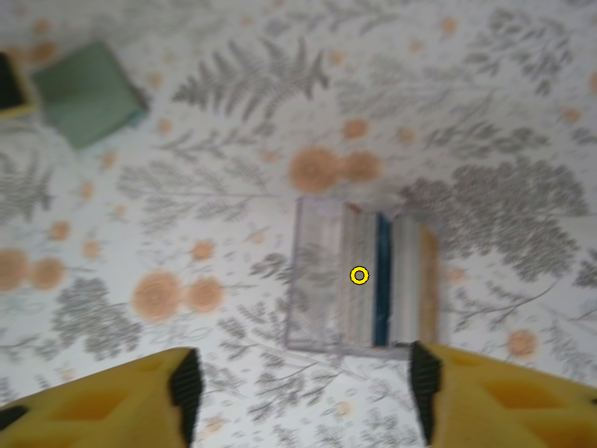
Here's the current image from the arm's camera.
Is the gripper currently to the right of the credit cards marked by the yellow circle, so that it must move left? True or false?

false

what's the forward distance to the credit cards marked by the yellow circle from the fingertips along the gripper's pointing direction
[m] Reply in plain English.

For the fingertips to be even with the credit cards marked by the yellow circle, the arm must advance 0.123 meters.

